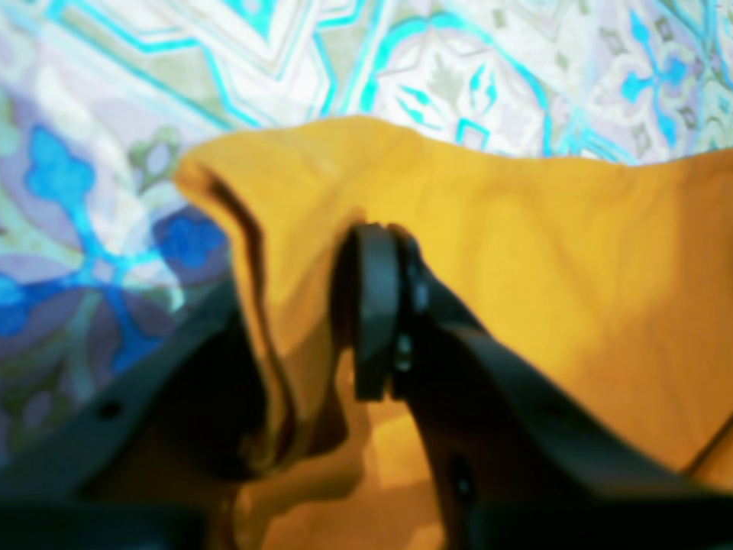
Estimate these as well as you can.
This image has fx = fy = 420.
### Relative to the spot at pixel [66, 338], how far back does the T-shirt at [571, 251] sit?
about 78 mm

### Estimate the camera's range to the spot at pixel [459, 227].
about 154 mm

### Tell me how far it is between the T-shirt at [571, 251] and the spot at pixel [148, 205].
about 162 mm

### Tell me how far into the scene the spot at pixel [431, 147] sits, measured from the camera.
about 155 mm

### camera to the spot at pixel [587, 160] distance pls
about 198 mm

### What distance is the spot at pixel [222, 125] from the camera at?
about 126 mm

